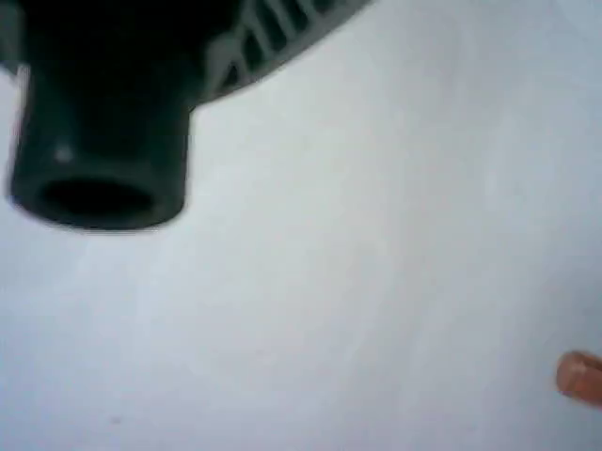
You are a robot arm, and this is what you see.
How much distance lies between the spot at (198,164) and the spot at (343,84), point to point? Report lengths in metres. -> 0.091
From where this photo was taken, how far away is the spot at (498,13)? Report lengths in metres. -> 0.224
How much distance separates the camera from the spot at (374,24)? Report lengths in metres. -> 0.222
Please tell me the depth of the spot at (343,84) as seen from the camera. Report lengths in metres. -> 0.228
